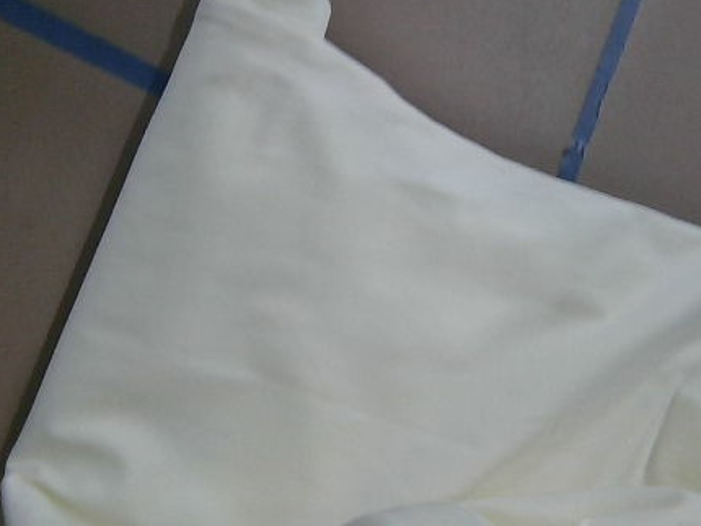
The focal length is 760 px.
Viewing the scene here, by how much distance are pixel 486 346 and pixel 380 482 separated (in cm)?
7.4

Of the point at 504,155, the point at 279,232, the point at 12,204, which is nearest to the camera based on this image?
the point at 12,204

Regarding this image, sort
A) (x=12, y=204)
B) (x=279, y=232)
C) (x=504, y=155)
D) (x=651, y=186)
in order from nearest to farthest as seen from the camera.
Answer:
(x=12, y=204), (x=279, y=232), (x=504, y=155), (x=651, y=186)

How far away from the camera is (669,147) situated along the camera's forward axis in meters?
0.359

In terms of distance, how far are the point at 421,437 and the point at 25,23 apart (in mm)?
225

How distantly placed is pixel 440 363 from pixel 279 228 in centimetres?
9.1

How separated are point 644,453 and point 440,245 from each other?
5.64 inches

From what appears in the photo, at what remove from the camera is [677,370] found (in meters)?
0.361

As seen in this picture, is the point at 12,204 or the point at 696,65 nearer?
the point at 12,204

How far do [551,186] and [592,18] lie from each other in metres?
0.082

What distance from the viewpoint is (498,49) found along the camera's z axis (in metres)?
0.331

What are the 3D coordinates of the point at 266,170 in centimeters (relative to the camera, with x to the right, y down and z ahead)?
(-3.3, -3.7, 30.4)

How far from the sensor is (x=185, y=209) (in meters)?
0.295

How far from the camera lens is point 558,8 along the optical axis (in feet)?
1.113

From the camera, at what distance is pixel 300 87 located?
30.5 centimetres

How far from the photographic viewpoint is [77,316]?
286 mm

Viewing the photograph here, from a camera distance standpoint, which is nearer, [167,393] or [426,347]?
[167,393]

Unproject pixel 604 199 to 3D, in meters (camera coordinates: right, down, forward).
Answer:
(0.118, -0.030, 0.347)

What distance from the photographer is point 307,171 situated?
0.309 m

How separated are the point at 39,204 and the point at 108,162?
29 millimetres

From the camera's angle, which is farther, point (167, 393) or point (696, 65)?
point (696, 65)

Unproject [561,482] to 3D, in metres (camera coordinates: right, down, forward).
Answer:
(0.096, 0.100, 0.344)

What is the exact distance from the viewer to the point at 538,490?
341mm
